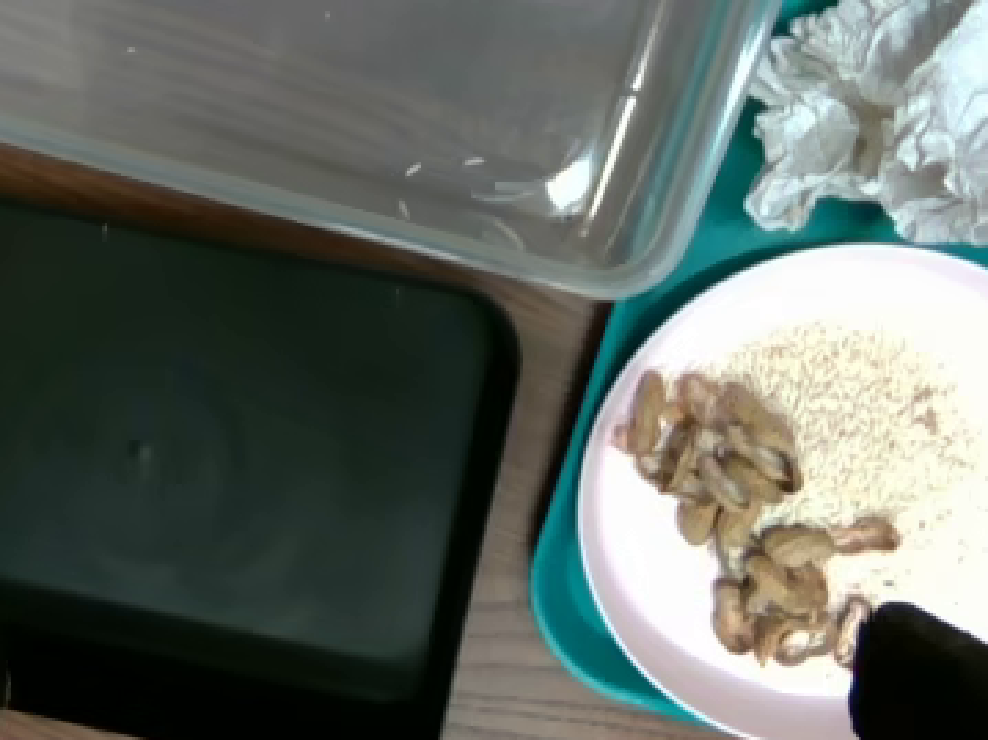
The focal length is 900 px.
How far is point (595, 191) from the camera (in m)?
0.317
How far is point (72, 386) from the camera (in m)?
0.344
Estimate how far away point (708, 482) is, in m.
0.319
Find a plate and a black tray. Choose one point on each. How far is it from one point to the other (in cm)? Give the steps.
Plate: pixel (909, 292), depth: about 30.3 cm
Black tray: pixel (127, 438), depth: about 34.6 cm
Offset in the image plane: about 28.6 cm
Depth offset = 34.6 - 30.3 = 4.3 cm
Distance = sqrt(offset in the image plane^2 + depth offset^2) = sqrt(28.6^2 + 4.3^2) = 28.9 cm
